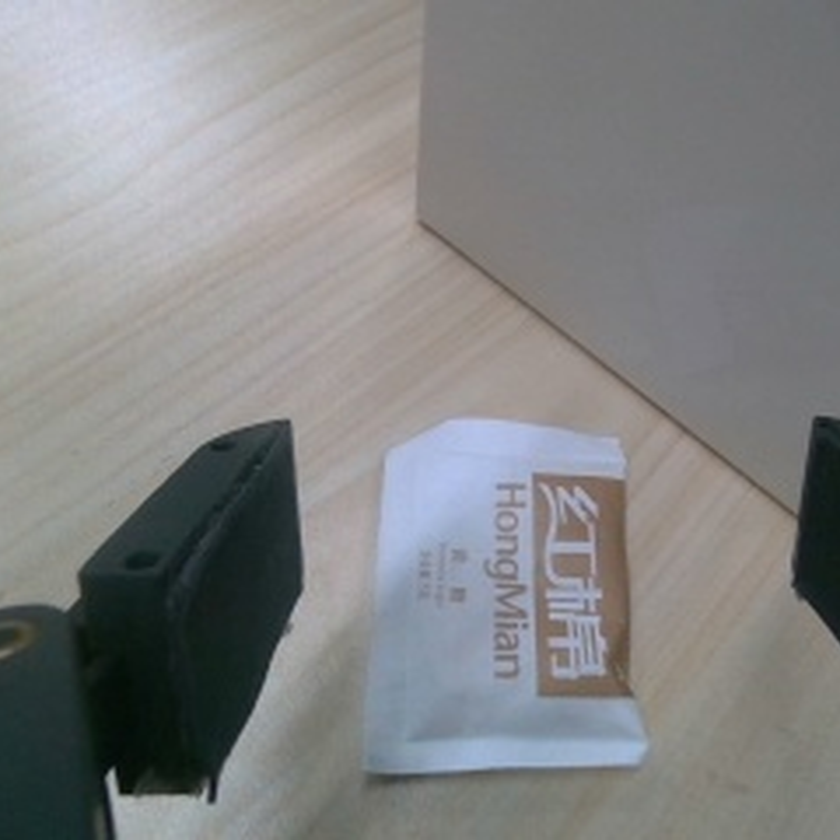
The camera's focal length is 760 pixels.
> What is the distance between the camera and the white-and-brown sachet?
Roughly 14.3 cm.
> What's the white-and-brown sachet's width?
The white-and-brown sachet: about 4.9 cm.
